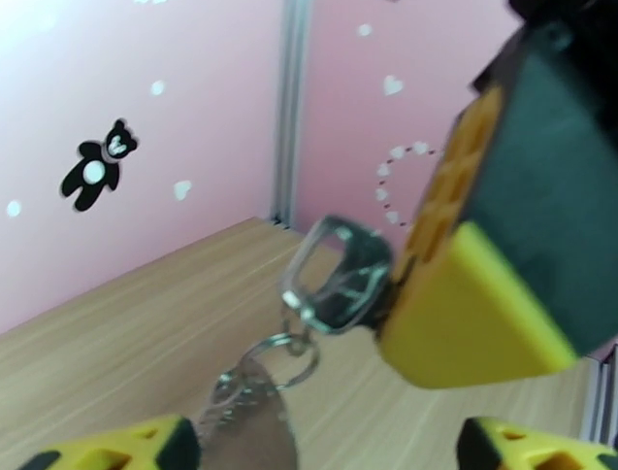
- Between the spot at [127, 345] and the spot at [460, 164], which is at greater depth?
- the spot at [127, 345]
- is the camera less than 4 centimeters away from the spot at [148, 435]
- no
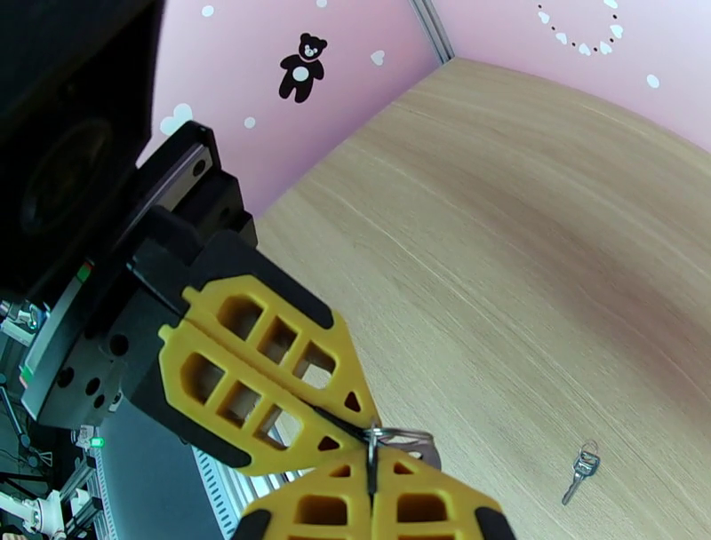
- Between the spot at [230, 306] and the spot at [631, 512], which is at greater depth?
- the spot at [631, 512]
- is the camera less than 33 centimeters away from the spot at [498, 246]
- no
